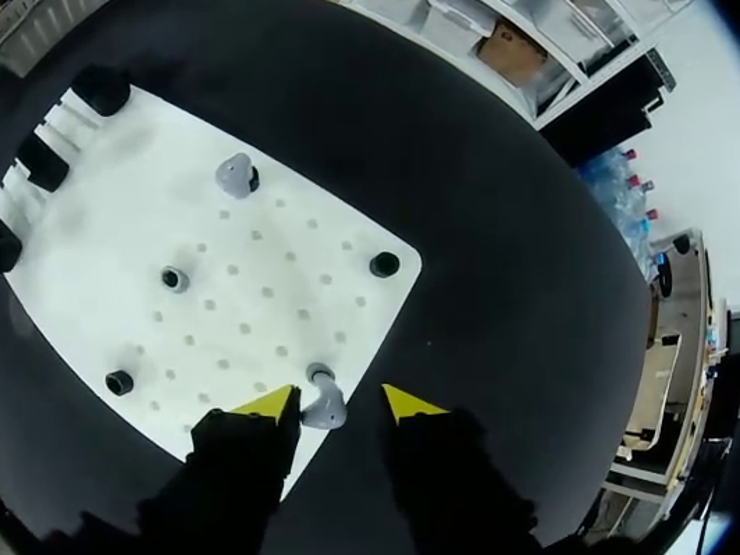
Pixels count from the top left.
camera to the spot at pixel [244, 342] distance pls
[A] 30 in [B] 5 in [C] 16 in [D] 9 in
[B]
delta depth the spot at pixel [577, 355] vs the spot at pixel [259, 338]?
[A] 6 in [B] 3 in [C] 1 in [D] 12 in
[B]
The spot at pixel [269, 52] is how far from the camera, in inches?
6 in
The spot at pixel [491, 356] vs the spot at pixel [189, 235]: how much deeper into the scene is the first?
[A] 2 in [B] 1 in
[A]
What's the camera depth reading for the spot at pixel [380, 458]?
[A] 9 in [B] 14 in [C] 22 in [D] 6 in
[D]
